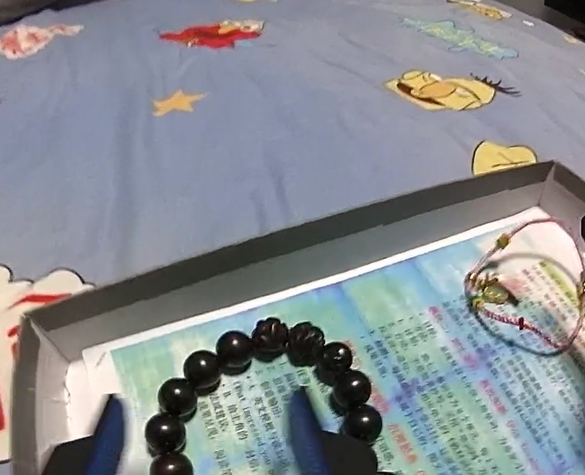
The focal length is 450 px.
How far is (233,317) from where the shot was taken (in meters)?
0.18

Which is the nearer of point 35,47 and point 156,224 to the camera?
point 156,224

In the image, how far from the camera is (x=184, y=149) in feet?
0.96

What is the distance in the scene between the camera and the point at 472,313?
7.60 inches

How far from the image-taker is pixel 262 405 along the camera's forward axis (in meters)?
0.16

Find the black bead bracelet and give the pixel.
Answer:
(261, 431)

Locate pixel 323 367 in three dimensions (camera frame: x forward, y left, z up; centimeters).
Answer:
(16.2, -1.2, -4.8)

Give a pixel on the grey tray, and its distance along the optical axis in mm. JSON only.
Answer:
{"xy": [43, 380], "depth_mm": 139}

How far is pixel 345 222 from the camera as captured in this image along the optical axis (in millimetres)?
192

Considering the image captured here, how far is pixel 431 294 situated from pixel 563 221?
11.7cm

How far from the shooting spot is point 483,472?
138 millimetres

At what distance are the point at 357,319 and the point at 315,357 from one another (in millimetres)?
31

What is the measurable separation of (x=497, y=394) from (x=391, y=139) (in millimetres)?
200

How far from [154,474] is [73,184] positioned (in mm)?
202

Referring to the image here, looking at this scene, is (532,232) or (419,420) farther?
(532,232)

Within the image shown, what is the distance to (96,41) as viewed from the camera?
50.8 cm

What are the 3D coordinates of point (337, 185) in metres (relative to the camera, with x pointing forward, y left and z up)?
(0.266, -0.028, 0.032)

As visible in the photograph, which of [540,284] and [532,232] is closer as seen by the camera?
[540,284]

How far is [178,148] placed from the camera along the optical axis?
0.968ft
